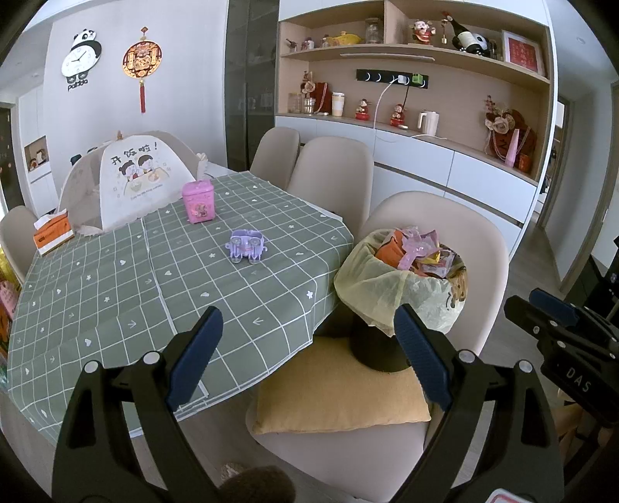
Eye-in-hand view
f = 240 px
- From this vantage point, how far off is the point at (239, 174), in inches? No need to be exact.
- 34in from the camera.
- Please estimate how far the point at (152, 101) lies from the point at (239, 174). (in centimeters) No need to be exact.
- Approximately 159cm.
